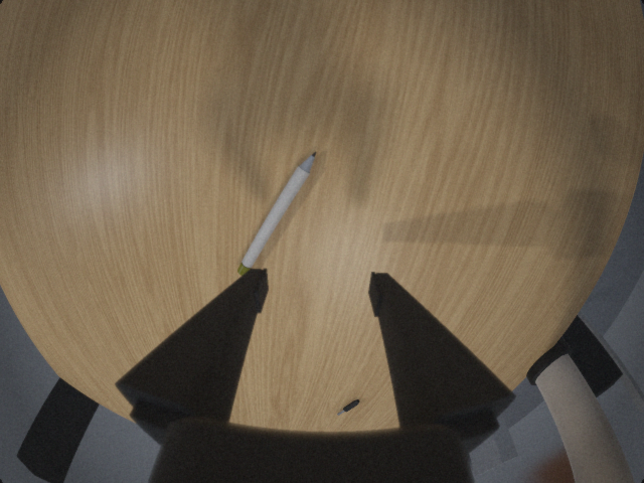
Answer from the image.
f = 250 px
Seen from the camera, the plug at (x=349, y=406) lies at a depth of 26 cm.
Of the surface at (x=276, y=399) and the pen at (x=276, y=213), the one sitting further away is the surface at (x=276, y=399).
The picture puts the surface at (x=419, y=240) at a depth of 16 cm.
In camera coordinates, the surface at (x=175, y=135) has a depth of 13 cm.
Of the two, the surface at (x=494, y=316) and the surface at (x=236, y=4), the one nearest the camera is the surface at (x=236, y=4).
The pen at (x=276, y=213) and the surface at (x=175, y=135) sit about 8 cm from each other.
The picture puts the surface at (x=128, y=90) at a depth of 11 cm.
